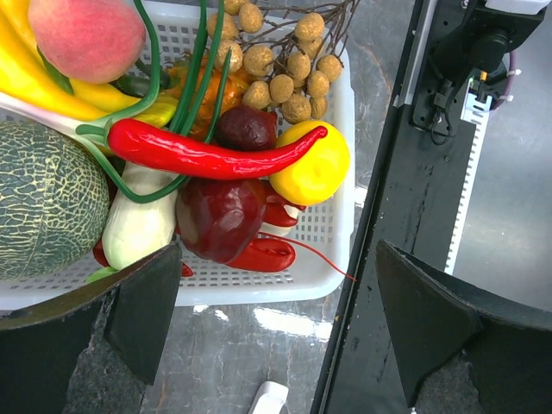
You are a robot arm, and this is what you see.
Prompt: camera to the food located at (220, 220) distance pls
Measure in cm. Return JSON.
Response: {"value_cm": 26.8}

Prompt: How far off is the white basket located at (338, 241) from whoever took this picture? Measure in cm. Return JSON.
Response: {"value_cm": 32.4}

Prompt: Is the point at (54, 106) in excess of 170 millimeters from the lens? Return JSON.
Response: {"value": true}

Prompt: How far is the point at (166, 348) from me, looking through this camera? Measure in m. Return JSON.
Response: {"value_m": 0.391}

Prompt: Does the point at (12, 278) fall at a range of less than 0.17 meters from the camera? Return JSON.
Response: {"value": false}

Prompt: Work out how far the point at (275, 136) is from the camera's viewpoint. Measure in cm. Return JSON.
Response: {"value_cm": 28.3}

